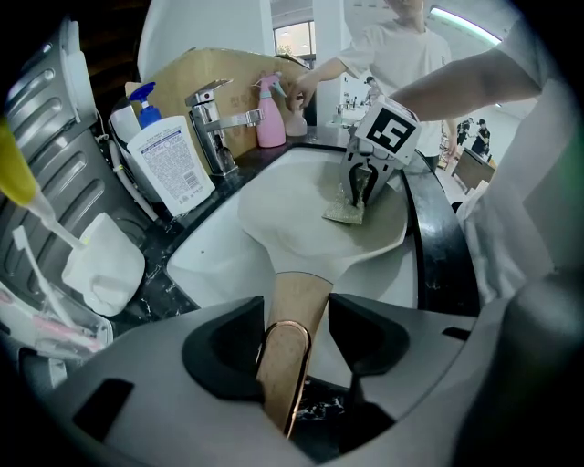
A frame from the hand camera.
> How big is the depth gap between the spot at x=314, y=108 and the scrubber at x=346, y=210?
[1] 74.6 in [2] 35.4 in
2
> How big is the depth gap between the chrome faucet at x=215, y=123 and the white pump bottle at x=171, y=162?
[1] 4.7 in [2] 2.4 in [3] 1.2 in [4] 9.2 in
3
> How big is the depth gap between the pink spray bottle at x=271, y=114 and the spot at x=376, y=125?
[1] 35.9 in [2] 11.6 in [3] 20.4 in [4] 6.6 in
4
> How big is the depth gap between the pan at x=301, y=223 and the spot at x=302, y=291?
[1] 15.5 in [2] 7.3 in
2
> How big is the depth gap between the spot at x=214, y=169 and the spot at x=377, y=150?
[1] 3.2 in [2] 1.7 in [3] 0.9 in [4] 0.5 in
1
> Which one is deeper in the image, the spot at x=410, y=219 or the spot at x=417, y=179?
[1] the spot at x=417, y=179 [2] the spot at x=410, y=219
1
